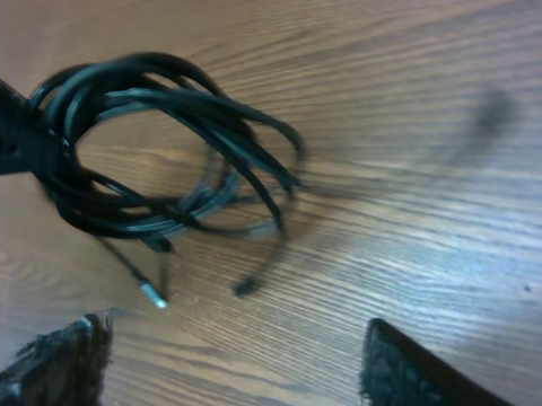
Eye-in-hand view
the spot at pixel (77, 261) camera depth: 0.397 m
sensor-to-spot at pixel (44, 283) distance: 0.415 m
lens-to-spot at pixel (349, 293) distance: 0.253 m
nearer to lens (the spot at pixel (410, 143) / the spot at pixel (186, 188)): the spot at pixel (410, 143)
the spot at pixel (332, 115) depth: 0.294 m
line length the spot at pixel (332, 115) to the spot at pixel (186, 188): 0.151 m
